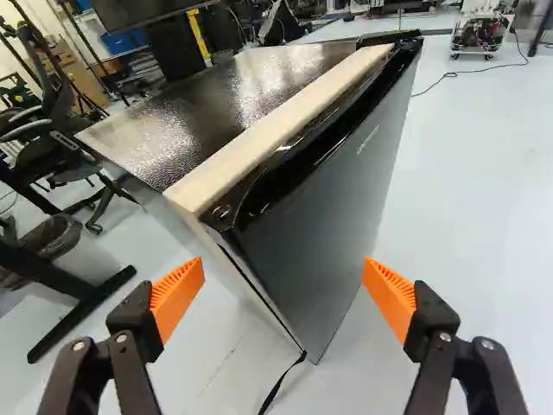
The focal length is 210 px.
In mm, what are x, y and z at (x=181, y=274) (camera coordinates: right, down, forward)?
(-74, 43, 149)

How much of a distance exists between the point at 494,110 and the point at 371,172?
2.01 meters

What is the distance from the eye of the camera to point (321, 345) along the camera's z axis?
0.63 m

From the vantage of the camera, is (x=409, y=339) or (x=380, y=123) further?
(x=380, y=123)

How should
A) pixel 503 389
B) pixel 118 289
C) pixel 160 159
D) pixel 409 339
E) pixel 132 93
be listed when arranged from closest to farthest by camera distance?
pixel 503 389 → pixel 409 339 → pixel 160 159 → pixel 118 289 → pixel 132 93

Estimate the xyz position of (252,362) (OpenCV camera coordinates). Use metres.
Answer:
(-0.117, 0.537, 0.751)

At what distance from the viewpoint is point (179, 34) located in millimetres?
2829

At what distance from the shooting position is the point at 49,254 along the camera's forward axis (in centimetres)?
82.8

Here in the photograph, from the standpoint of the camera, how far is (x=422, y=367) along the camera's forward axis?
0.297ft

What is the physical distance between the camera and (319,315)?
1.487 feet

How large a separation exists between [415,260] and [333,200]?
2.708ft

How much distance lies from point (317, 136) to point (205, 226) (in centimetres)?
14.5

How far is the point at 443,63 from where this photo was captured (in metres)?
2.31

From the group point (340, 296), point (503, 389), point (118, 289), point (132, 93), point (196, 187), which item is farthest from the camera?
point (132, 93)

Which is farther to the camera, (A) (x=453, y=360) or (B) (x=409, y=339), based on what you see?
(B) (x=409, y=339)

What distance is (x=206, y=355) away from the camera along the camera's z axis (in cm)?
79.3

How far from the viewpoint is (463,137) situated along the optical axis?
54.80 inches

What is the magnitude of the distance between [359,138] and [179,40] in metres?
3.87

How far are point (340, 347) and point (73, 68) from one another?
16.492 feet

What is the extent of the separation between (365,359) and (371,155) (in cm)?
70.0

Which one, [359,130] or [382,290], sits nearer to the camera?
[382,290]

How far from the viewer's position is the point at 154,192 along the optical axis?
200 mm

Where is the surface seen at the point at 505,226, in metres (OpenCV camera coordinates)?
(1.004, 0.048, 0.919)
